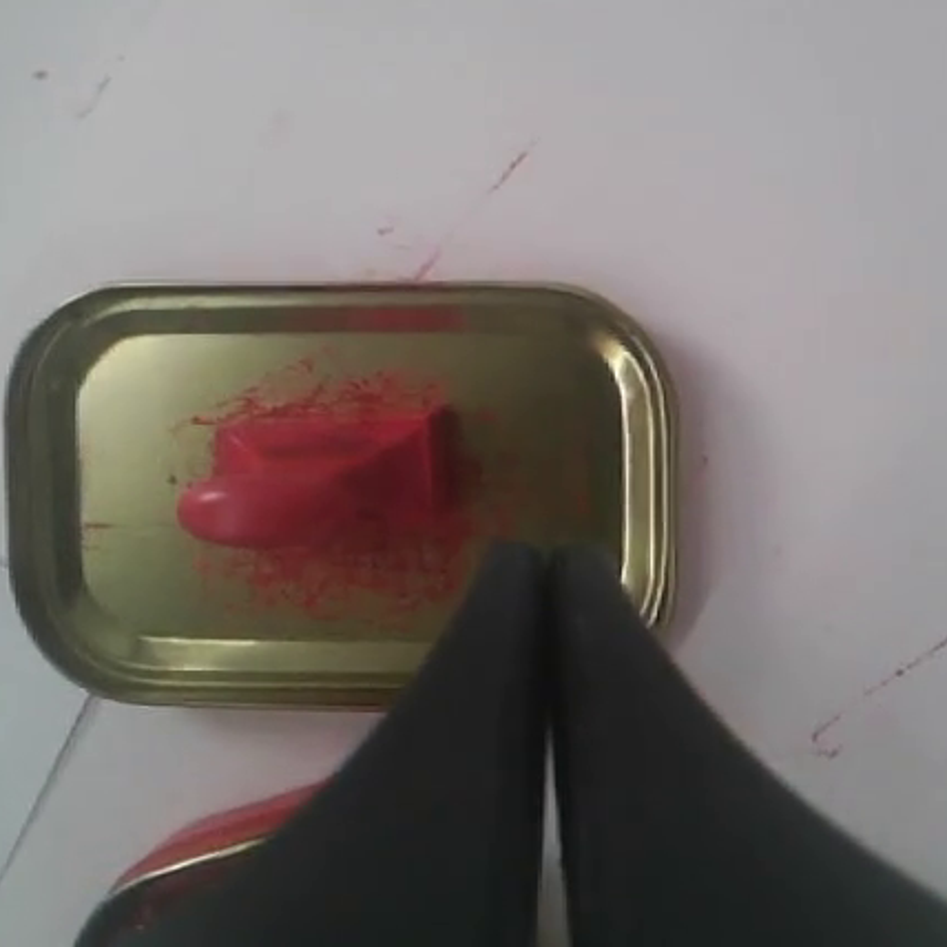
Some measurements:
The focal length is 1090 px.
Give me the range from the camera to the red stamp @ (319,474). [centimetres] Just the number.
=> 22.1
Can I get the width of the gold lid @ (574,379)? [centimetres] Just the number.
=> 8.6
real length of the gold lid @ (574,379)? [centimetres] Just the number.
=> 14.0
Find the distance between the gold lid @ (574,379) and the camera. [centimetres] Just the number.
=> 21.6
